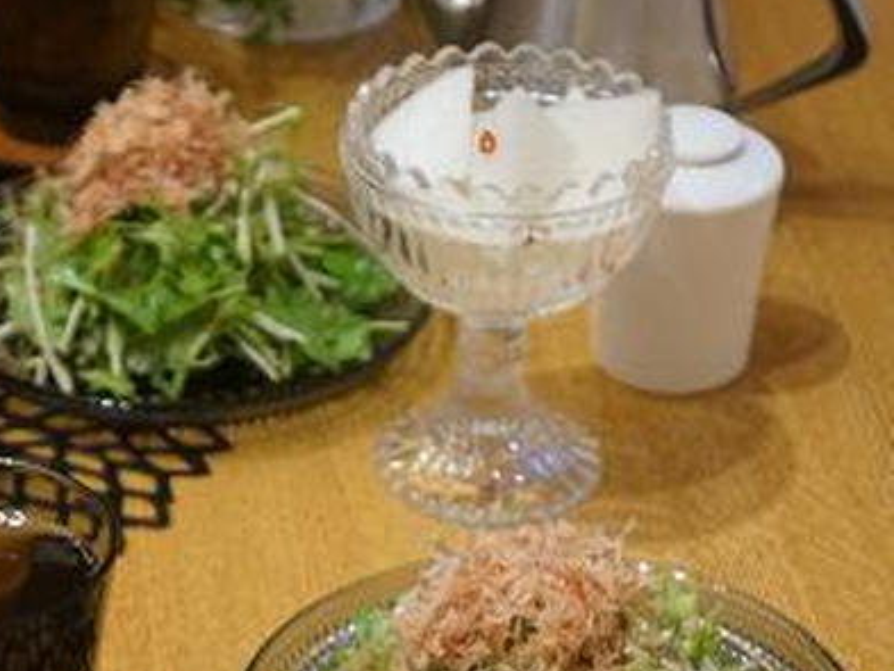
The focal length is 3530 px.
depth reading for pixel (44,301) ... 111.4 cm.
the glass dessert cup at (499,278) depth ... 102.5 cm.
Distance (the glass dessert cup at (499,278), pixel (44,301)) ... 16.2 cm.
